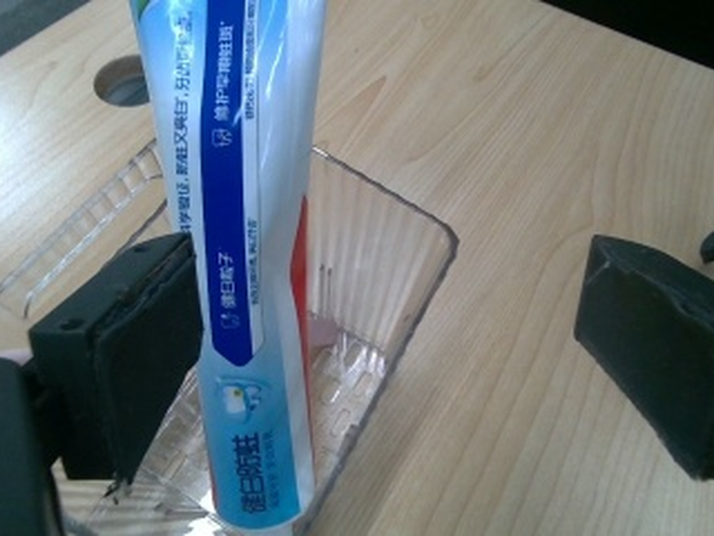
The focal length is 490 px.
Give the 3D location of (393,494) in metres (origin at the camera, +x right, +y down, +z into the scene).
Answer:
(0.015, 0.095, 0.202)

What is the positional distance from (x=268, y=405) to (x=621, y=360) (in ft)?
0.314

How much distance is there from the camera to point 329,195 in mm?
161

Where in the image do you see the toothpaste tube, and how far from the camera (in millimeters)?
(251, 278), 129 millimeters

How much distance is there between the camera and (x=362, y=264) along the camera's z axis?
180 millimetres

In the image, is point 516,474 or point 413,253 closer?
point 413,253

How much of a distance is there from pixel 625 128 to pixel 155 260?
1.072 feet

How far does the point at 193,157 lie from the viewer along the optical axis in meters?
0.121

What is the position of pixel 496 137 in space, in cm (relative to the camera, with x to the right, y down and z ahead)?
(8.8, -8.3, 30.6)

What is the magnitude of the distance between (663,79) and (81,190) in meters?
0.392

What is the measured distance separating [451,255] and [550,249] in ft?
0.501

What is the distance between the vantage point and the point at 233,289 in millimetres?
129

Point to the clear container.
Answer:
(378, 324)

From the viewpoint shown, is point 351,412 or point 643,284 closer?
point 643,284

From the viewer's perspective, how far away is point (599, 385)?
230 mm

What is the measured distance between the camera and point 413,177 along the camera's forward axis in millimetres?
286

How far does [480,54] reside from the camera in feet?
1.129

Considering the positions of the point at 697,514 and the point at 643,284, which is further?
the point at 697,514

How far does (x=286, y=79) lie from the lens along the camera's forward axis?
122 mm
